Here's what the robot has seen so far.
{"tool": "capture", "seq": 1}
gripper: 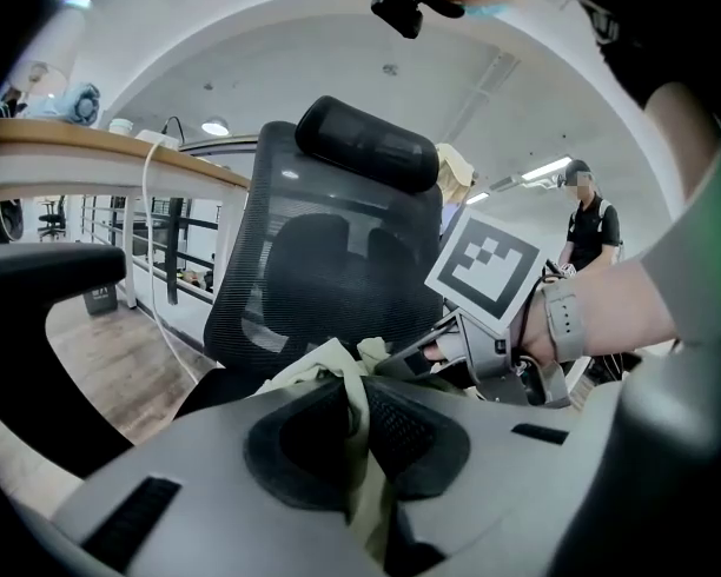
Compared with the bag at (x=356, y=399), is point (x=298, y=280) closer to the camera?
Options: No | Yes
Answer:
No
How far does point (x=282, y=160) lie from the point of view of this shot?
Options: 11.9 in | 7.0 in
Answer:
11.9 in
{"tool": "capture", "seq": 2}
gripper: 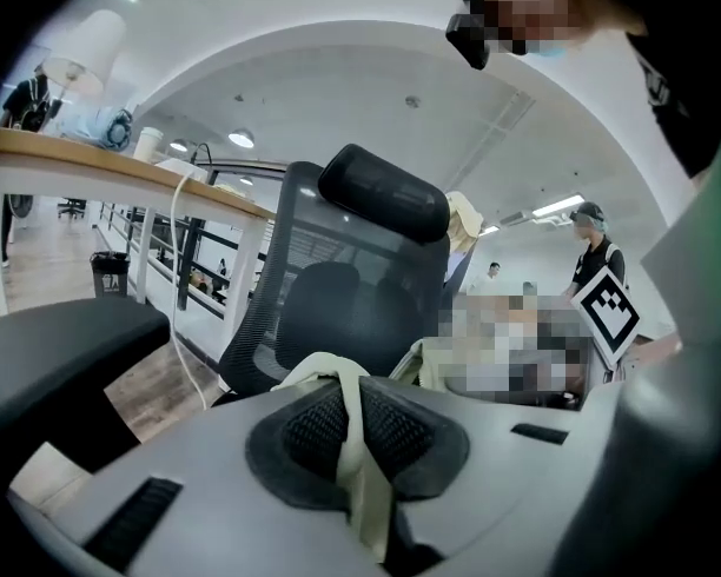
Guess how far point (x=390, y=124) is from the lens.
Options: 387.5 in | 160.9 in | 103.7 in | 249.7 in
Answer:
103.7 in
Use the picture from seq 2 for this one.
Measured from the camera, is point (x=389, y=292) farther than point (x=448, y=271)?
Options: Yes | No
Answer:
No
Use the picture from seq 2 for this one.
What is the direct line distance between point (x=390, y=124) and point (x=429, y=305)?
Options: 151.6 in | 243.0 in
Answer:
151.6 in
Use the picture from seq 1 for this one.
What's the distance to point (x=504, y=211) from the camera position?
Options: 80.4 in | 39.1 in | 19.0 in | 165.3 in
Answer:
165.3 in
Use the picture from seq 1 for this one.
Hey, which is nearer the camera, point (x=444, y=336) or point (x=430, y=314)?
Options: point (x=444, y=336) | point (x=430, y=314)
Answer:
point (x=444, y=336)
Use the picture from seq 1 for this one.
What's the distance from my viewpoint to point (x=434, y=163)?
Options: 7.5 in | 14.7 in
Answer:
14.7 in
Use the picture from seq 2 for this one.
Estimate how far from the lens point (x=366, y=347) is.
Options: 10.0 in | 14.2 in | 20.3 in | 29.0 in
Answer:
14.2 in
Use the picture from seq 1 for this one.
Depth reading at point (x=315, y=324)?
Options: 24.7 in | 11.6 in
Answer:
11.6 in
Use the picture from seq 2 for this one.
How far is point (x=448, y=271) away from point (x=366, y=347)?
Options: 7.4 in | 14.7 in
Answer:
14.7 in
